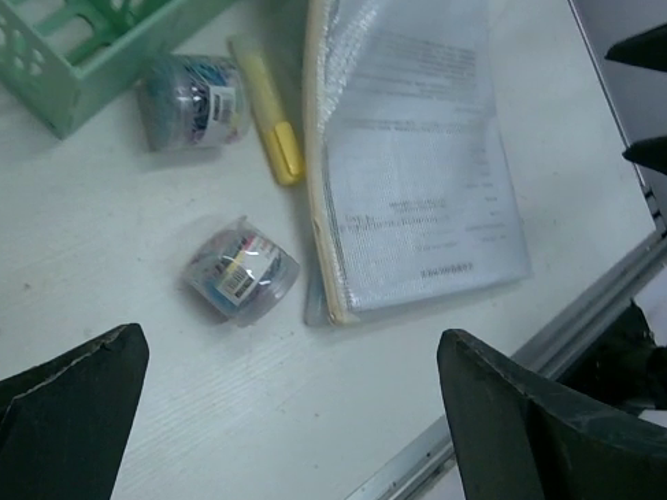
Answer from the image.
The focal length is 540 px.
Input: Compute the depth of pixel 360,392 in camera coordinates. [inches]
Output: 16.8 inches
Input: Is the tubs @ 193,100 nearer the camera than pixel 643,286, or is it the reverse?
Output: the tubs @ 193,100
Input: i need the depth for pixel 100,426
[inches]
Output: 4.6 inches
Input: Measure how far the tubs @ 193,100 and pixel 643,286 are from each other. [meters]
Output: 0.577 meters
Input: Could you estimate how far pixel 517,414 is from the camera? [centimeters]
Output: 9.2 centimeters
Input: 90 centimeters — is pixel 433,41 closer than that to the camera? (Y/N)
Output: Y
